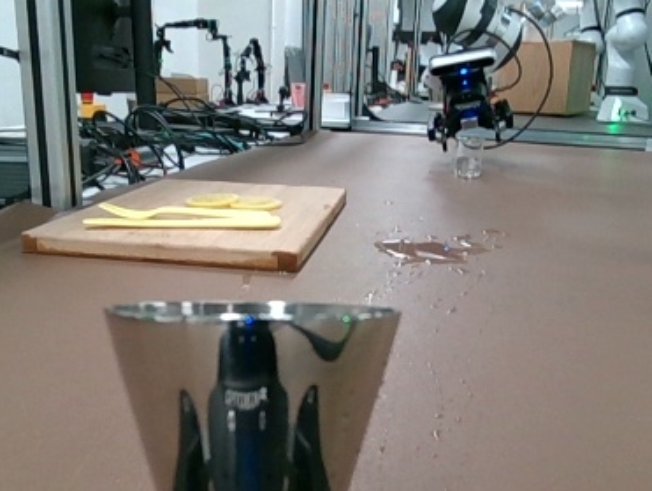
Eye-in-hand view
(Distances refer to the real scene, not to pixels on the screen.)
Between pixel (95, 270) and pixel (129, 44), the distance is 101 centimetres.
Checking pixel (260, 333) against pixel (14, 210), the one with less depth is pixel (260, 333).
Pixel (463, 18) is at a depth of 126 centimetres.
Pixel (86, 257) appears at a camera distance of 56 centimetres.
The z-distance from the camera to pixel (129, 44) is 141 centimetres.
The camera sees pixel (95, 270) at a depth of 53 centimetres.
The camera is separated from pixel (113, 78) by 143 centimetres.
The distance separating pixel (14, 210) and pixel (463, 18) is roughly 89 centimetres.
